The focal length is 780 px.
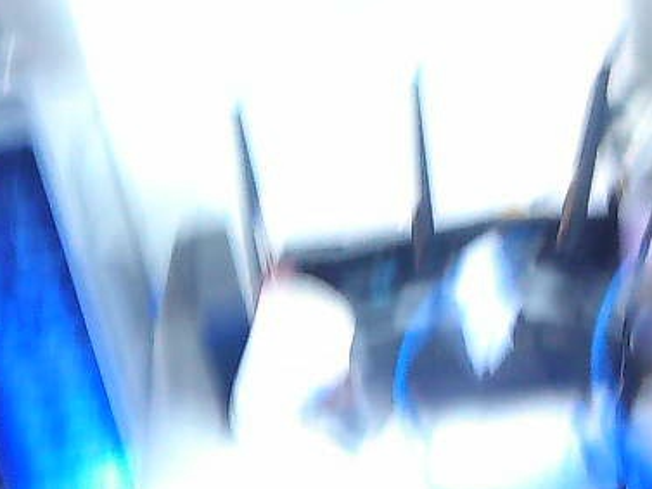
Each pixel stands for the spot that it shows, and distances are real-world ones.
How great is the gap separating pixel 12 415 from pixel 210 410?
0.204 m

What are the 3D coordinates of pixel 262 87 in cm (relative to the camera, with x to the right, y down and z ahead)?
(-7.1, -17.5, 87.5)

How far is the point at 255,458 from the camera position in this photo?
1.866 ft

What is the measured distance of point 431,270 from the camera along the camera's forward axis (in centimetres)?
67.0

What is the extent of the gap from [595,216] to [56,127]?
17.45 inches

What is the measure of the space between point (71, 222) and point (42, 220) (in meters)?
0.020

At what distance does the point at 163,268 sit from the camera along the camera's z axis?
895mm

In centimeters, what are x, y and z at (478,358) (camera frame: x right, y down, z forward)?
(10.9, 8.2, 57.0)

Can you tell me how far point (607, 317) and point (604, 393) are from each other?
7.2 cm

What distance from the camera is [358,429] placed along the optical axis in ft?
1.838

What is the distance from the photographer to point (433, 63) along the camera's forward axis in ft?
2.993

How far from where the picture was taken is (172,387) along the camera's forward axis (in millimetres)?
697

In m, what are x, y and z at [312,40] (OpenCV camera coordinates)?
(-0.016, -0.226, 0.875)

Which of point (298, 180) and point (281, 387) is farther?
point (298, 180)

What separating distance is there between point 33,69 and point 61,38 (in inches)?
2.08

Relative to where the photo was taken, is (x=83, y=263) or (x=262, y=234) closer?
(x=83, y=263)

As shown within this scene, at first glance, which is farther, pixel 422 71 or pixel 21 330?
pixel 422 71

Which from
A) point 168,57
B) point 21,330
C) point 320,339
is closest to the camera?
point 21,330

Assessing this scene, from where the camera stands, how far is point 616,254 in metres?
0.684

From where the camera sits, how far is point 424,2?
0.893 meters

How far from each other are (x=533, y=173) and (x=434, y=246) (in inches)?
14.01

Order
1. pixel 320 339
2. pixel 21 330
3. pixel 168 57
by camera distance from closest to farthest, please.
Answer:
pixel 21 330 < pixel 320 339 < pixel 168 57

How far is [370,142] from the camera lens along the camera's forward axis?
92.1 cm
